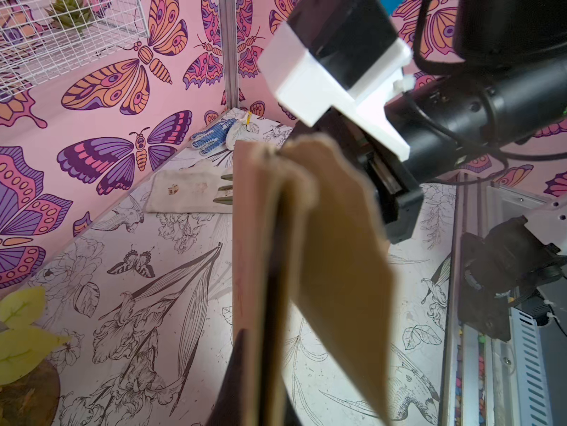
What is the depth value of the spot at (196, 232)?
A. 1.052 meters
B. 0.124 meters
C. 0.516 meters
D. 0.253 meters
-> C
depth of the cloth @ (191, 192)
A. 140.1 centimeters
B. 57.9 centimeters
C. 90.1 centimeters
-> B
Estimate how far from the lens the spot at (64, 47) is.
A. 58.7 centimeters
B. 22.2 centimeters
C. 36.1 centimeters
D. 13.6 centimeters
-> C
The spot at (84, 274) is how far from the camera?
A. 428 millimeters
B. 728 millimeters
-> A
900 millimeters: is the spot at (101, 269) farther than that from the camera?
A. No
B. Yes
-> A
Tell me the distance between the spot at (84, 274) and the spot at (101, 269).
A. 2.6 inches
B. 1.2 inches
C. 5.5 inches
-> B
